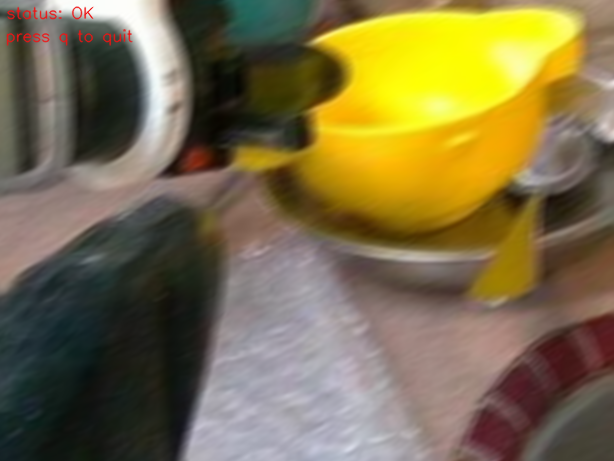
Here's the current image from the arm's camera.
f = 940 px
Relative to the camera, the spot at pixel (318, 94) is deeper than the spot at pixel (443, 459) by 7.2 centimetres.
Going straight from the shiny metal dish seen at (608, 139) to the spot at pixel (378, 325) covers 13.0 centimetres.
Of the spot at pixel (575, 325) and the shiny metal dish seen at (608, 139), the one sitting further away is the shiny metal dish seen at (608, 139).
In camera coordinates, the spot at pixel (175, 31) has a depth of 28.5 centimetres.
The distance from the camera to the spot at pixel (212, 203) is 41.2 centimetres.
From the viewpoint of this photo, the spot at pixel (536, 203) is 31.3 centimetres away.
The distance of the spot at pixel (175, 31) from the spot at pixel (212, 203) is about 13.5 centimetres.
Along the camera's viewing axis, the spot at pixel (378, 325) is 31.7 centimetres out.
